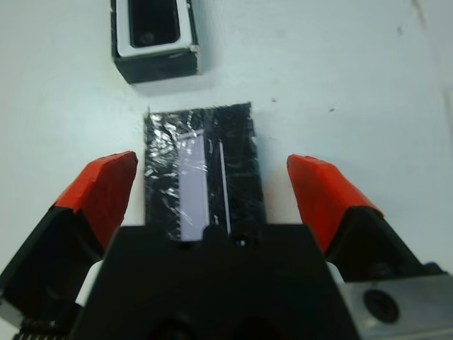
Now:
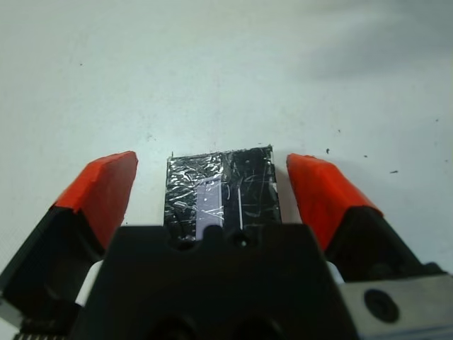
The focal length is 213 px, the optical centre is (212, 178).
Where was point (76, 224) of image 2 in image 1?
on the gripper
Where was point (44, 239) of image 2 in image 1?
on the gripper
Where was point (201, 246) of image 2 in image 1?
on the gripper
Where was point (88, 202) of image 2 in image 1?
on the gripper
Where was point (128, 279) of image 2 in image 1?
on the gripper
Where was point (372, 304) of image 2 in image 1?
on the gripper
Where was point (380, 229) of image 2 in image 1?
on the gripper
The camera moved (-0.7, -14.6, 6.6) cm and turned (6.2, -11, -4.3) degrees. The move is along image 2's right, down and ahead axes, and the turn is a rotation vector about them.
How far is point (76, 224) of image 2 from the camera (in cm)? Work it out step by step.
In image 1: it moves with the camera, so can't triangulate
Depth by eye ~ 7.6 cm
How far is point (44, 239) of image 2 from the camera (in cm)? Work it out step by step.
In image 1: it moves with the camera, so can't triangulate
Depth by eye ~ 6.4 cm
